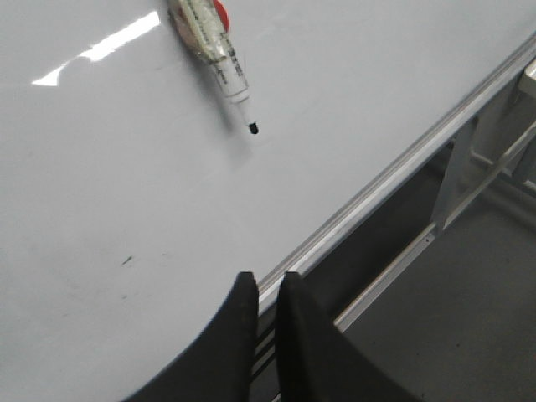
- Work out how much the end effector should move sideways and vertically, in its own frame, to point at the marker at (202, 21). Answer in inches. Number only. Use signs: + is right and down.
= -1.2, -3.0
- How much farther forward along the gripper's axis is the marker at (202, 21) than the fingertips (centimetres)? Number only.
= 12.9
